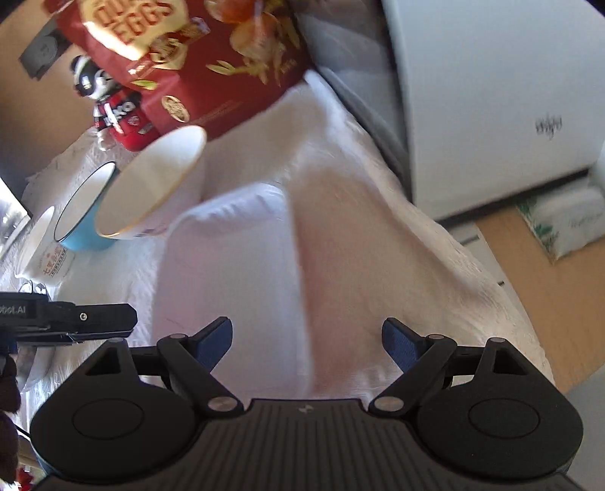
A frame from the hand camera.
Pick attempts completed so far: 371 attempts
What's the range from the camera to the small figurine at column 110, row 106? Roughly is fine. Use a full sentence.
The camera depth at the small figurine at column 110, row 106 is 29 centimeters.
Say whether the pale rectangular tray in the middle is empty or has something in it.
The tray is empty.
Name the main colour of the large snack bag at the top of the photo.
Dark red
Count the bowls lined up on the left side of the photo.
Three
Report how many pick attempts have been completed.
371 attempts
